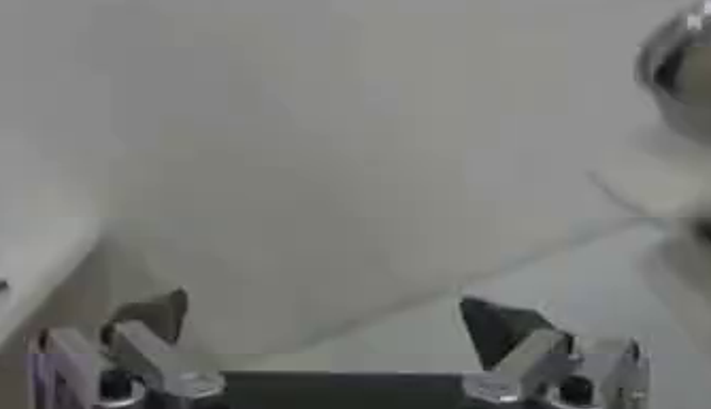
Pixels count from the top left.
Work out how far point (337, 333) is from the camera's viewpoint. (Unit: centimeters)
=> Point (337, 333) sits about 74.0 cm away.
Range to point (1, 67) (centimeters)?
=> It's 65.0 cm away.
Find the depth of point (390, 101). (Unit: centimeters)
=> 65.1 cm, roughly.
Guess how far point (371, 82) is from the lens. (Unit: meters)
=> Somewhere near 0.644 m.
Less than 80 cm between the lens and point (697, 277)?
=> yes
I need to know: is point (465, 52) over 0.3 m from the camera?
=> yes
